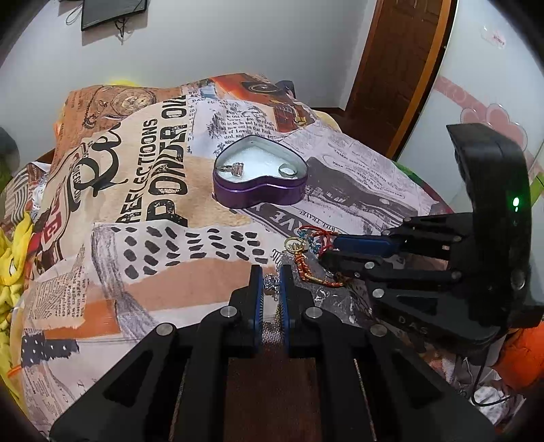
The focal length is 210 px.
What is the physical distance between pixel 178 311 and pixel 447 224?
20.3 cm

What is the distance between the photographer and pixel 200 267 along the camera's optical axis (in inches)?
5.32

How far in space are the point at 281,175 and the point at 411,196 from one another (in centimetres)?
20.0

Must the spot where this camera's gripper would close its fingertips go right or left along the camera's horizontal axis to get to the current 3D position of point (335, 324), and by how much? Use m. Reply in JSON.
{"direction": "right", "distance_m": 0.024}

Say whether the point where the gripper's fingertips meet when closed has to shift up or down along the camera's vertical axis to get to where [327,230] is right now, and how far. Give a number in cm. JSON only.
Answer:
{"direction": "up", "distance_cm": 2.4}

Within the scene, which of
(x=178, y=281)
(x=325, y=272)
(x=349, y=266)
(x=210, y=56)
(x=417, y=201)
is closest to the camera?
(x=178, y=281)

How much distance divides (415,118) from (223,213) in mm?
1247

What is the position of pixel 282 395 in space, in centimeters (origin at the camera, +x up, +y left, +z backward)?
(-9.4, -0.5, -8.2)

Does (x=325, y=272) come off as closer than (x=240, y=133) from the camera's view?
Yes

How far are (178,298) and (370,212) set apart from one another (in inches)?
8.15

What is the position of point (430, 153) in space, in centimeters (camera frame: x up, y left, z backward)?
(37.2, -89.0, -89.3)

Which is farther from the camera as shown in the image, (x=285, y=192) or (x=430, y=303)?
(x=285, y=192)

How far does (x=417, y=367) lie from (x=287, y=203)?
19.5 cm

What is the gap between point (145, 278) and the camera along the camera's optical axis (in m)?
0.118

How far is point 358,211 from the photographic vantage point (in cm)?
22.0

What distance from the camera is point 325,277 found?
164 mm

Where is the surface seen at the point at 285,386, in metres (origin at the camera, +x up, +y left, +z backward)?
(-0.090, -0.007, -0.086)

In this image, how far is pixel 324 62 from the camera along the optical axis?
57.68 inches

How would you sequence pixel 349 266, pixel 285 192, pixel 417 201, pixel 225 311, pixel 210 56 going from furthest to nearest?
pixel 210 56
pixel 417 201
pixel 285 192
pixel 349 266
pixel 225 311

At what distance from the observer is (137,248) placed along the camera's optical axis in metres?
0.127

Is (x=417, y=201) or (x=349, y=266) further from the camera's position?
(x=417, y=201)

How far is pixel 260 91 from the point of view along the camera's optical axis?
580 millimetres

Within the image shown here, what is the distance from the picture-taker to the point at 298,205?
0.741 ft

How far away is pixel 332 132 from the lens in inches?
14.08

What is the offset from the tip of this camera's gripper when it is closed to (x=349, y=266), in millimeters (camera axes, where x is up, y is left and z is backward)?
(0, -55, -12)

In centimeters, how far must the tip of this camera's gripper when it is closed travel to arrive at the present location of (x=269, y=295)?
1.5

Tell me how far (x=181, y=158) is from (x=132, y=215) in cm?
10.5
